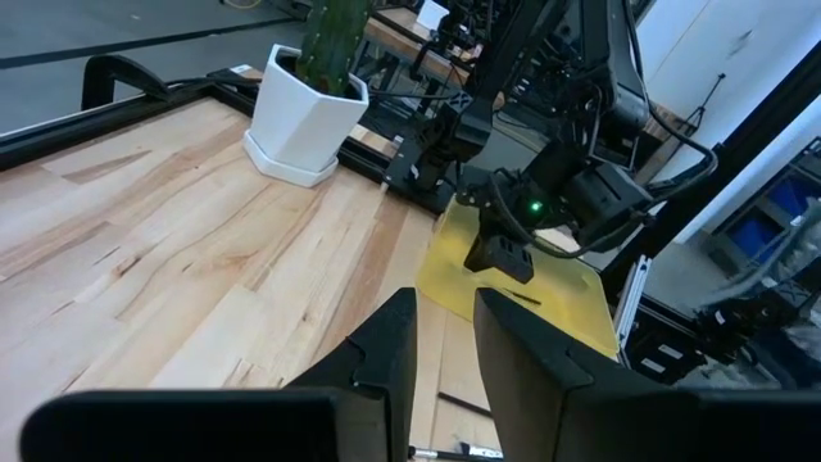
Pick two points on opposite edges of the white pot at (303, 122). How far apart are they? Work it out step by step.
Real span ≈ 12.1 cm
Opposite edges: (256, 103), (348, 134)
Apparent span = √((348 - 256)² + (134 - 103)²) = 97 px
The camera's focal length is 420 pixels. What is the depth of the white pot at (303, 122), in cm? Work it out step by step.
Distance = focal length · real span / apparent span = 420 · 12.1 / 97 = 52.4 cm
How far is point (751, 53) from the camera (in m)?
3.394
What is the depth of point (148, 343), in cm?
31.6
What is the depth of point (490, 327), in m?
0.089
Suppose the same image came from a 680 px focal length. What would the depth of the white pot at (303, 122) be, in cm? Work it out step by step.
Distance = focal length · real span / apparent span = 680 · 12.1 / 97 = 84.8 cm
